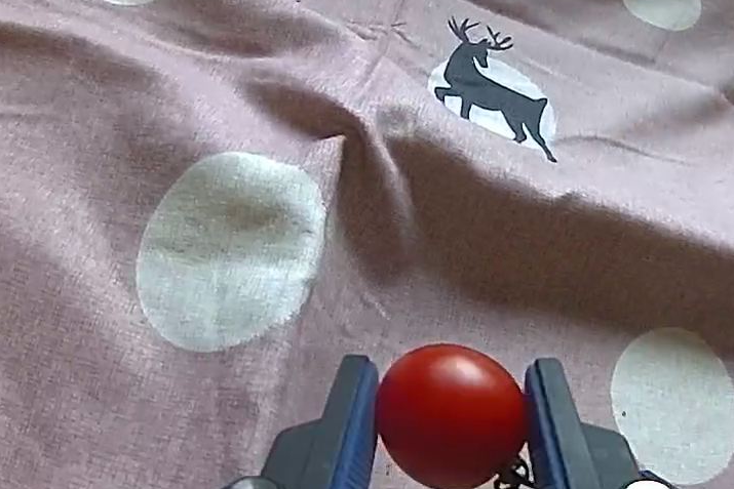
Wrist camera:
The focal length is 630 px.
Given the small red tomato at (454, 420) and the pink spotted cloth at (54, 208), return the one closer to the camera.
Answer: the small red tomato
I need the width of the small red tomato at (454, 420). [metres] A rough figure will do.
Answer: 0.03 m
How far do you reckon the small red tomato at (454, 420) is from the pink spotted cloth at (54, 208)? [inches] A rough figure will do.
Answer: 6 in
